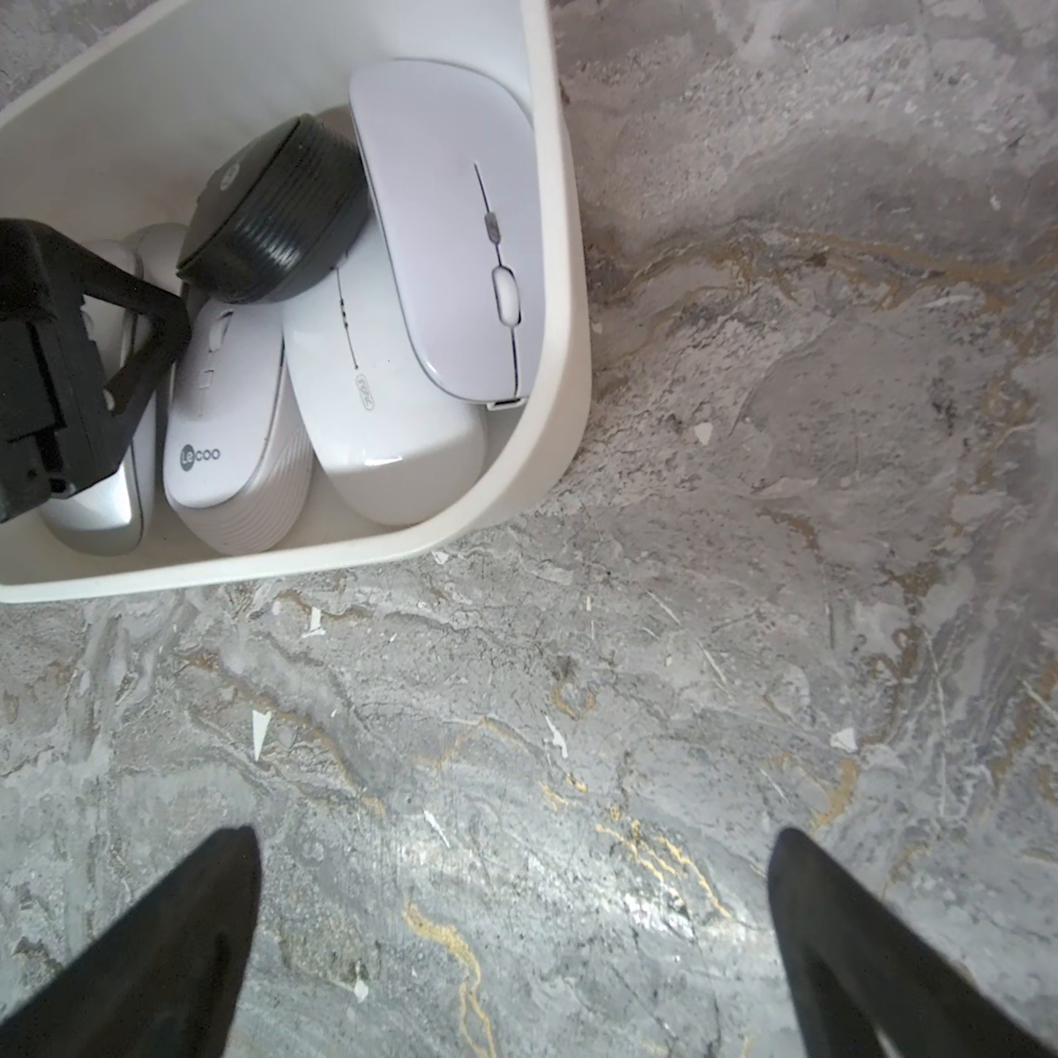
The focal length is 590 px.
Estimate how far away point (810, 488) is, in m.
0.165
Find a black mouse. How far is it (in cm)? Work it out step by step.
Pixel: (279, 218)
Edges: (216, 297), (338, 137)
Size in the image = √((338 − 216)² + (297 − 137)²) = 201 px
True size ≈ 6.1 cm
Depth = focal length × true size ÷ size in the image = 590 × 6.1 ÷ 201 = 17.9 cm
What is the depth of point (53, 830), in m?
0.285
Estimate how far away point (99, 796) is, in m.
0.273
